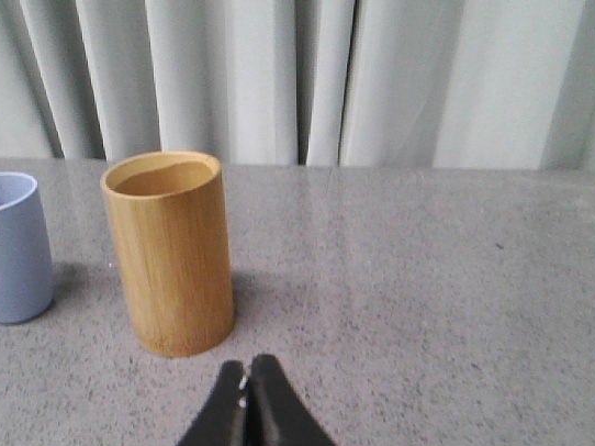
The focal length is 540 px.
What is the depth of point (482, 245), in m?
0.51
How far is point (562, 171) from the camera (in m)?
0.63
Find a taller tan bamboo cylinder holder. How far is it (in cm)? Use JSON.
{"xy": [165, 198], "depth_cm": 32.8}
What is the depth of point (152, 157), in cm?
39.2
